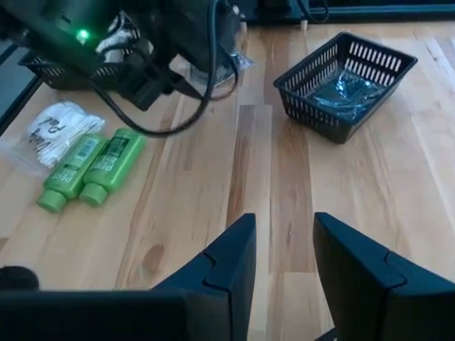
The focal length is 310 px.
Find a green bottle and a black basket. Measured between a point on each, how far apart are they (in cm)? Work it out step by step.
Green bottle: pixel (63, 185), depth ≈ 31.8 cm
Black basket: pixel (350, 52), depth ≈ 43.2 cm
Offset in the image plane ≈ 37.9 cm
Depth offset = 43.2 - 31.8 = 11.4 cm
Total distance = √(offset in the image plane² + depth offset²) = √(37.9² + 11.4²) = 39.6 cm
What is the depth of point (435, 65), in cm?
45.6
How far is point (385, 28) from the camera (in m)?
0.53
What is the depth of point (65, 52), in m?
0.22
